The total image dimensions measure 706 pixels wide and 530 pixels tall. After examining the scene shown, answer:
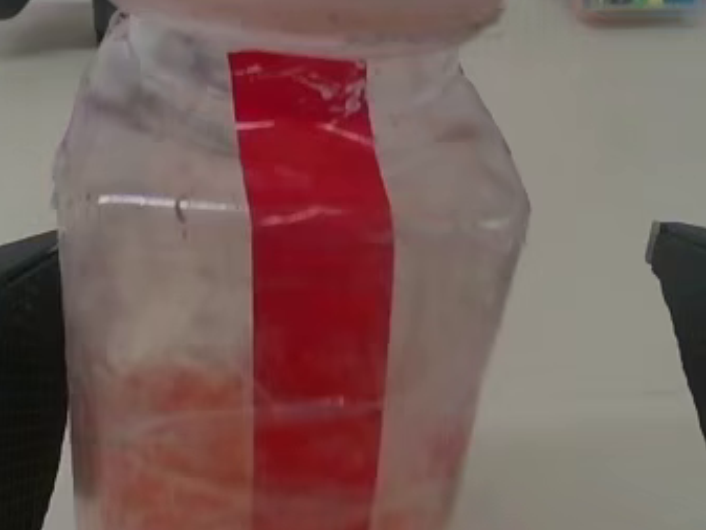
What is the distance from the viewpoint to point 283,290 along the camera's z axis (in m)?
0.07

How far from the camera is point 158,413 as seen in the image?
2.91 inches

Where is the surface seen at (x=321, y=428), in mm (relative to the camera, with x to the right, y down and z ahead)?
(-3, 14, 75)

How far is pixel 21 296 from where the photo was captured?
0.08 m

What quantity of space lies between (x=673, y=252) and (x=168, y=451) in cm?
6.0

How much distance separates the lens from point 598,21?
1.727 feet

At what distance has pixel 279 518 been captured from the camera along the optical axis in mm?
84

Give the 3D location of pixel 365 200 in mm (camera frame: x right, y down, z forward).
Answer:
(1, -5, 65)

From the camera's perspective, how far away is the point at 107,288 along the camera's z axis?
0.07 meters

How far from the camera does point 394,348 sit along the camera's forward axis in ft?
0.24

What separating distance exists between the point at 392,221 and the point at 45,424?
0.04 metres

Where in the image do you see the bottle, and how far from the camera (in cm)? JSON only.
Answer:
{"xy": [298, 304], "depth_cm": 6.8}

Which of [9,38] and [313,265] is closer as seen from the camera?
[313,265]

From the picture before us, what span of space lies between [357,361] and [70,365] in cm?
2.8

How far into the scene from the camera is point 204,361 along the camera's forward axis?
7.1cm

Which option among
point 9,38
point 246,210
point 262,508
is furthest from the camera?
point 9,38

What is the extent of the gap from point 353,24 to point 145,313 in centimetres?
3.0

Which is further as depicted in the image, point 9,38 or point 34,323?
point 9,38
